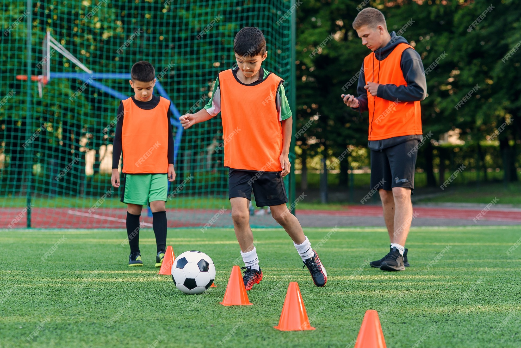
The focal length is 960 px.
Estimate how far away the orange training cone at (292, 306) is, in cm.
471.1
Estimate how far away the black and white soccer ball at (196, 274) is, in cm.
632.0
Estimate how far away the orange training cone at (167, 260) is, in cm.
803.1
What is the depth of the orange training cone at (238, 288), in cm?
575.0
